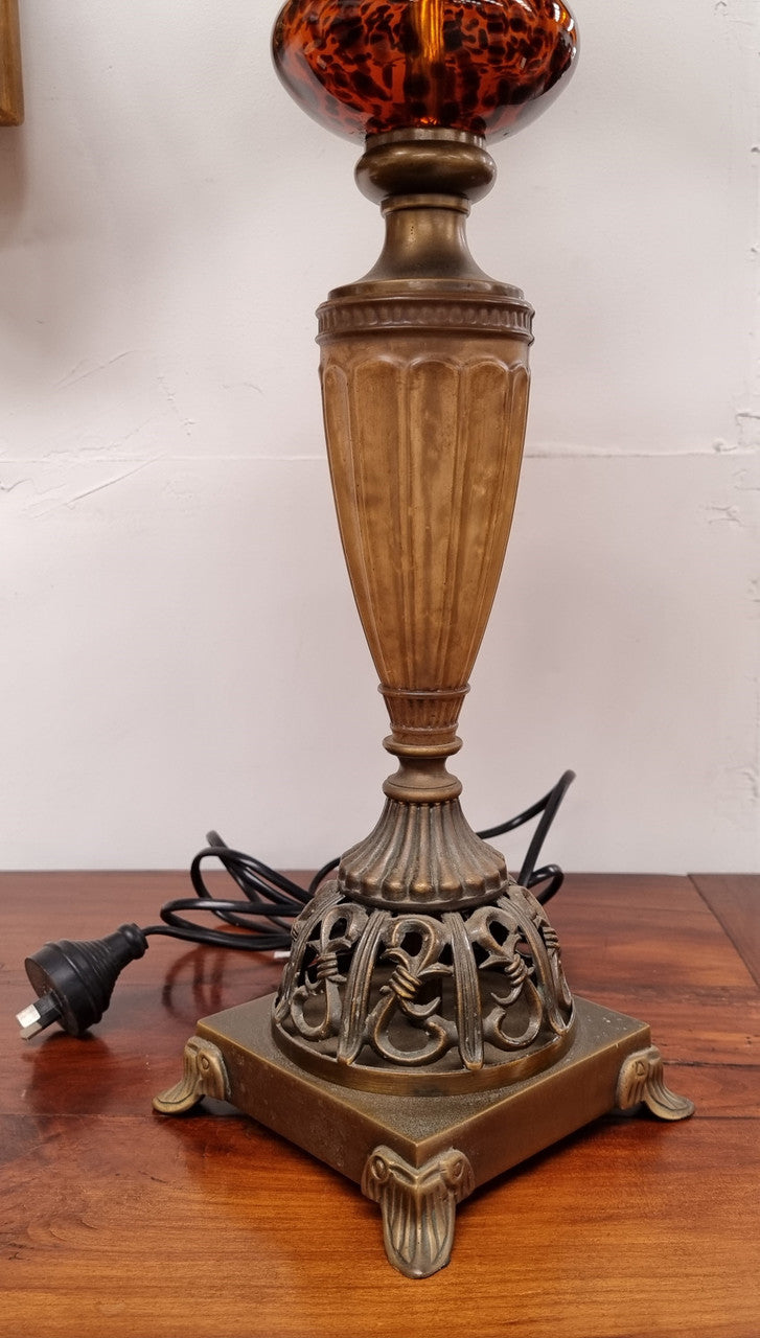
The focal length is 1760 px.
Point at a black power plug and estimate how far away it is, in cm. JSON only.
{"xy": [77, 979], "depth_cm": 80.6}
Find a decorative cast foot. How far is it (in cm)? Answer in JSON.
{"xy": [417, 1205], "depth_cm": 64.2}
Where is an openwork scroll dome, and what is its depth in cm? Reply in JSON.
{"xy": [423, 993], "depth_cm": 72.7}
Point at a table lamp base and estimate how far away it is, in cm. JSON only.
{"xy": [431, 1124], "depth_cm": 66.4}
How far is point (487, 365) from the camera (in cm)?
68.0
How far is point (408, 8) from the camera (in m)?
0.668
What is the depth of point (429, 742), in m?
0.733
